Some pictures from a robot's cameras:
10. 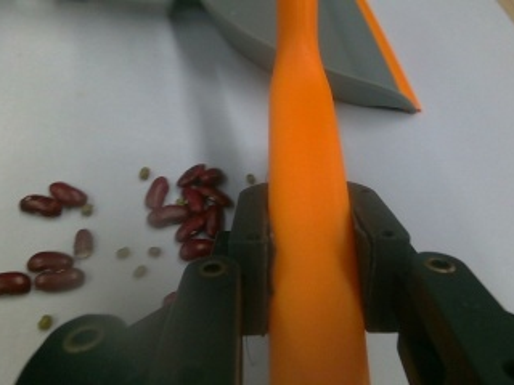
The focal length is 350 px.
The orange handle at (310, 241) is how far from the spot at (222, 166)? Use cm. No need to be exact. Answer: Approx. 10 centimeters.
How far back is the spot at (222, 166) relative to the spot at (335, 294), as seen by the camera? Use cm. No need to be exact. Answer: Approx. 10 centimeters.
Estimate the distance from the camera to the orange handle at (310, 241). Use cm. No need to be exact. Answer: Approx. 8 centimeters.
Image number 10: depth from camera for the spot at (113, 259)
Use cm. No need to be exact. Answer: Approx. 14 centimeters.
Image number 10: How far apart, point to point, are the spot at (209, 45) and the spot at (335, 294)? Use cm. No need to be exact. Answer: Approx. 19 centimeters.
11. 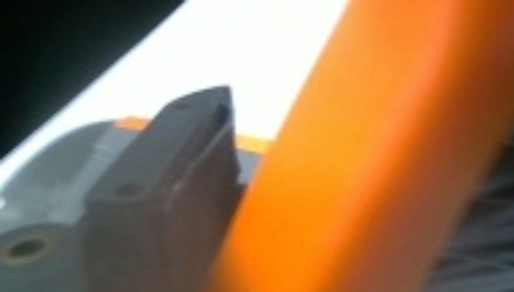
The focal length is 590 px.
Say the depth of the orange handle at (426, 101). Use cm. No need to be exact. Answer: Approx. 6 centimeters.
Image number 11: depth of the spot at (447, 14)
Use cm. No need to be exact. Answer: Approx. 6 centimeters.
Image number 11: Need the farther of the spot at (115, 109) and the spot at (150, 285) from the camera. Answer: The spot at (115, 109).
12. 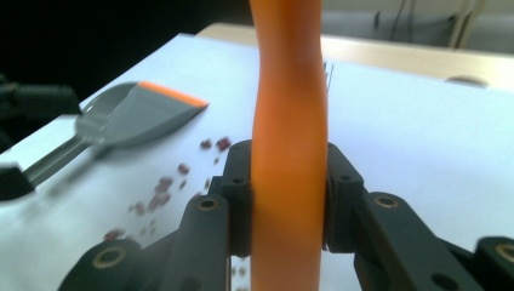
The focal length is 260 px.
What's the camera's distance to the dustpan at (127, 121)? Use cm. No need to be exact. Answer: Approx. 41 centimeters.
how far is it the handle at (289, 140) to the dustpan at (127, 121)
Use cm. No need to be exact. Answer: Approx. 40 centimeters.
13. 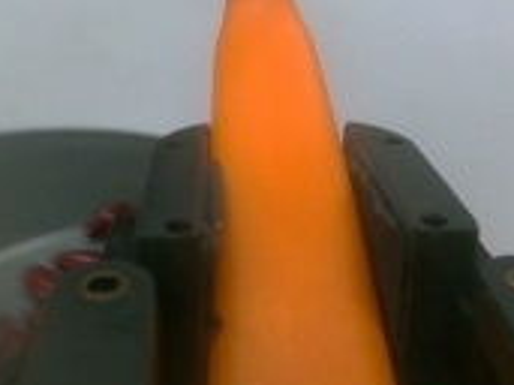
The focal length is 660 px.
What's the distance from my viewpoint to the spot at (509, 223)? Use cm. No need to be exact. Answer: Approx. 20 centimeters.
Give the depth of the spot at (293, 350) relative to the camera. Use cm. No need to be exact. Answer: Approx. 8 centimeters.
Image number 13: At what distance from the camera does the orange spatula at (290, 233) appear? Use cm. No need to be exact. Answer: Approx. 9 centimeters.
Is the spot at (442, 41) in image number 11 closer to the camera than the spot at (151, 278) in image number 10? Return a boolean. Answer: True
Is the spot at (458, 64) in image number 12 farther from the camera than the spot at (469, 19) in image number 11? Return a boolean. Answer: True
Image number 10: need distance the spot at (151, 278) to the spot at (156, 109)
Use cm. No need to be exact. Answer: Approx. 9 centimeters.
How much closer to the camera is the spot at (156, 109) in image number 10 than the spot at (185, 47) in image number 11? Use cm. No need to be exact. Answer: 32 centimeters.
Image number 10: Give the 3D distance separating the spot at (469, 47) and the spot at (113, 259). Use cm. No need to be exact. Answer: Approx. 31 centimeters.
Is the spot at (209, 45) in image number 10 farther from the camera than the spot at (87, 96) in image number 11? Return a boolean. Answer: False
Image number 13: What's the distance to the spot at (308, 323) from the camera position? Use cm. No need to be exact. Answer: Approx. 8 centimeters.
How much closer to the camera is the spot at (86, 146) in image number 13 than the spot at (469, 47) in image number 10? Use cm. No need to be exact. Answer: 9 centimeters.
